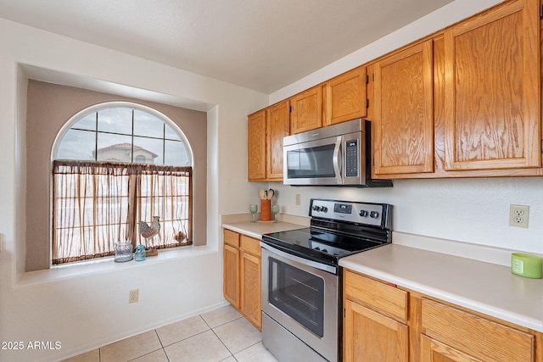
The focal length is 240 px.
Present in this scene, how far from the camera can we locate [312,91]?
6.75 feet

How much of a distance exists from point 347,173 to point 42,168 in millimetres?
2458

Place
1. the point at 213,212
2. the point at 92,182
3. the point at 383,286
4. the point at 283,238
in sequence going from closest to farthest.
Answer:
the point at 383,286, the point at 283,238, the point at 92,182, the point at 213,212

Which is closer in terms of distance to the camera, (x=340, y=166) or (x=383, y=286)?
(x=383, y=286)

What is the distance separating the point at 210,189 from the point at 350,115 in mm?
1744

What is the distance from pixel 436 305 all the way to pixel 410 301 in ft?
0.37

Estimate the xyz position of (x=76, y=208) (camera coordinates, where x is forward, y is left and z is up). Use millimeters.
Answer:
(2162, 1745, -251)

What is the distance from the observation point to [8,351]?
1.67 metres

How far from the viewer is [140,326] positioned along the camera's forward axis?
2164 millimetres

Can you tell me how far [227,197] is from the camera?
8.93 feet

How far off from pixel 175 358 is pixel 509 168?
2.43 meters

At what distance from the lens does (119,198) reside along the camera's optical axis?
93.0 inches

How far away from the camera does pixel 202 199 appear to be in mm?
2854

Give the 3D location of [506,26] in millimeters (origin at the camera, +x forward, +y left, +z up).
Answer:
(1102, -1071, 705)

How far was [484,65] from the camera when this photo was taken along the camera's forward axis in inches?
45.7

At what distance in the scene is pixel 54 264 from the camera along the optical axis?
208 centimetres

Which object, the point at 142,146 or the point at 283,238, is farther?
the point at 142,146

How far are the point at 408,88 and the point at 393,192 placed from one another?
747 millimetres

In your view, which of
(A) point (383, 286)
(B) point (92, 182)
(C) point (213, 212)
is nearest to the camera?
(A) point (383, 286)

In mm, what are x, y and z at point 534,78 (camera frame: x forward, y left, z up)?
(1020, -1110, 434)

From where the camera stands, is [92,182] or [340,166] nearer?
[340,166]

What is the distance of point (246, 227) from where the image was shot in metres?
2.41

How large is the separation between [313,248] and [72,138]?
2.31 metres
